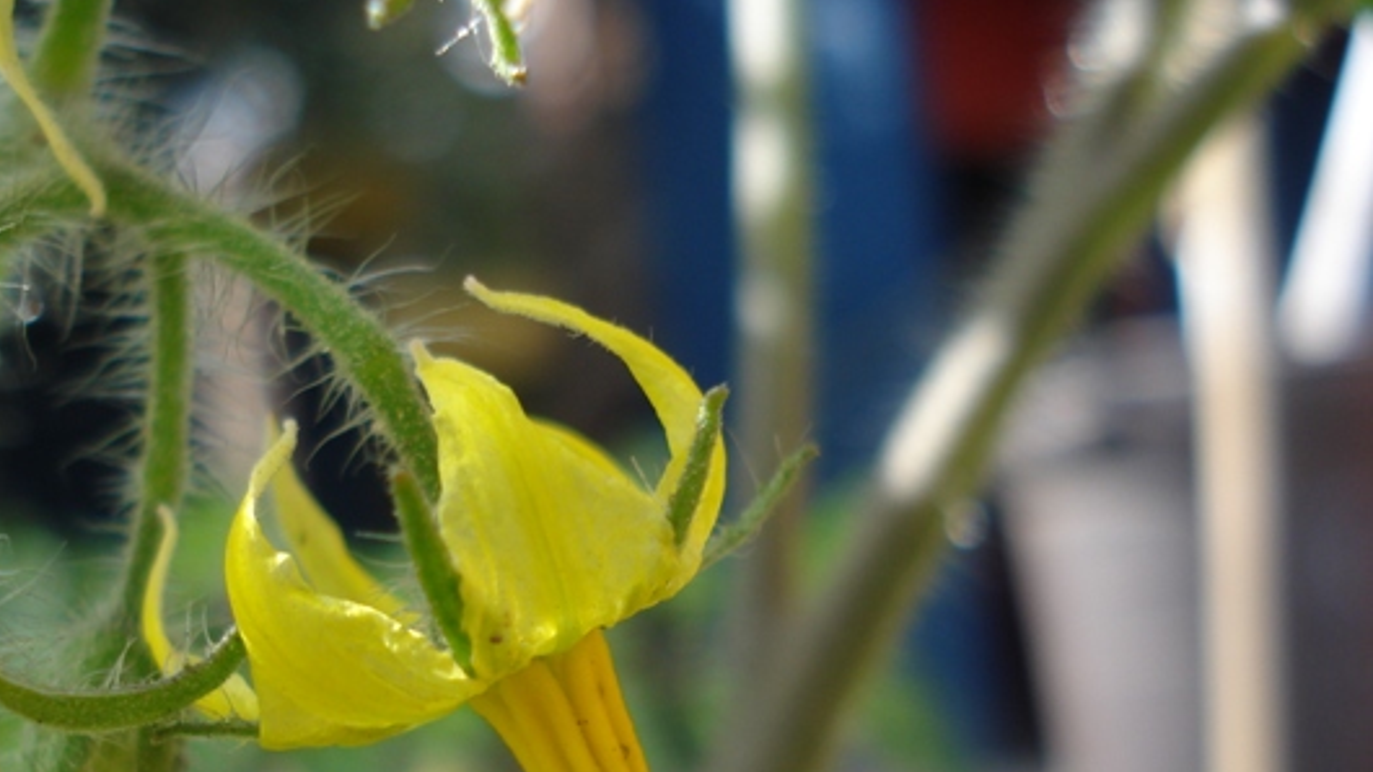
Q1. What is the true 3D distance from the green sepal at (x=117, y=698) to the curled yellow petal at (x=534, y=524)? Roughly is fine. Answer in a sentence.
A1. The vector from the green sepal at (x=117, y=698) to the curled yellow petal at (x=534, y=524) has a length of 19 mm.

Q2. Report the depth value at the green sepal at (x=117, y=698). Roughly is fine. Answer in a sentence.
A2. Seen from the camera, the green sepal at (x=117, y=698) lies at a depth of 108 mm.

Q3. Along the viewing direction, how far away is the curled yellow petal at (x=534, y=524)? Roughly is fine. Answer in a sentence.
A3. From the viewpoint of this photo, the curled yellow petal at (x=534, y=524) is 109 mm away.

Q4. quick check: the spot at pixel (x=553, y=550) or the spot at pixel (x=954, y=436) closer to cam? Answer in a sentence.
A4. Depth-wise, of the spot at pixel (x=553, y=550) and the spot at pixel (x=954, y=436), the nearer is the spot at pixel (x=553, y=550).

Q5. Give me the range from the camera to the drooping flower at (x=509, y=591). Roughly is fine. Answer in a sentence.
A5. Looking through the camera, the drooping flower at (x=509, y=591) is about 110 mm away.

